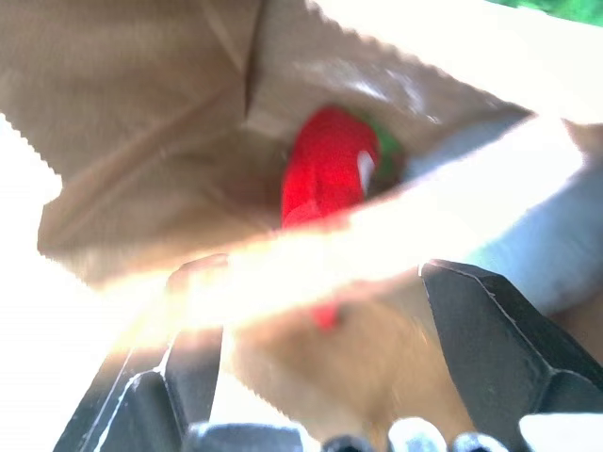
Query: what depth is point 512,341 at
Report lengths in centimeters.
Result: approximately 6.8 cm
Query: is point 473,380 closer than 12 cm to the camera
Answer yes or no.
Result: yes
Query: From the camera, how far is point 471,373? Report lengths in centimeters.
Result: approximately 8.3 cm
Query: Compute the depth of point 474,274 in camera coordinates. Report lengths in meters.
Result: approximately 0.081 m
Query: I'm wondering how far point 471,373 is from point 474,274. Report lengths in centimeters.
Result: approximately 2.3 cm
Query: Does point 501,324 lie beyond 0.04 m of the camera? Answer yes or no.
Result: yes
